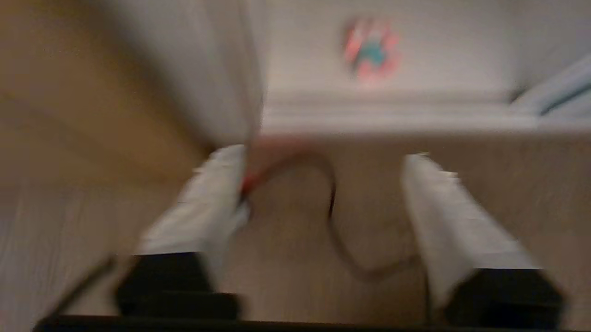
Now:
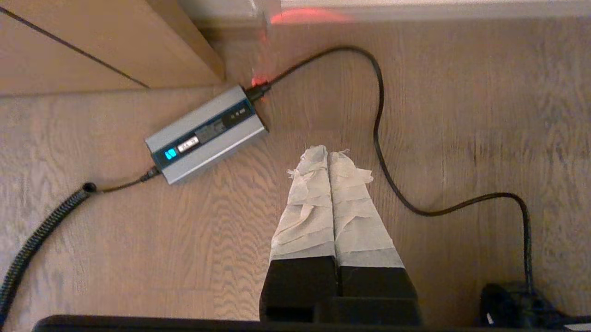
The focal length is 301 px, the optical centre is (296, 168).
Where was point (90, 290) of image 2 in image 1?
out of view
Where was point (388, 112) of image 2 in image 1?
[339, 202]
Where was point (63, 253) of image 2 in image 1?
out of view
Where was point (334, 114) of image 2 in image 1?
[301, 205]
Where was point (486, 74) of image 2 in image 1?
[403, 175]
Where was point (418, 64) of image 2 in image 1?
[357, 169]
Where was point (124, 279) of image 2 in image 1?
out of view
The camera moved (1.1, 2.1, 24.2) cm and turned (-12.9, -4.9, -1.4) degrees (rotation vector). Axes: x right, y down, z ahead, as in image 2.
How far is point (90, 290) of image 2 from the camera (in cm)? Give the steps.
Same point in image 1: out of view, so can't triangulate
Depth ≈ 62.2 cm
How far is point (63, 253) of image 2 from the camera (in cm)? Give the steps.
Same point in image 1: out of view, so can't triangulate
Depth ≈ 62.8 cm
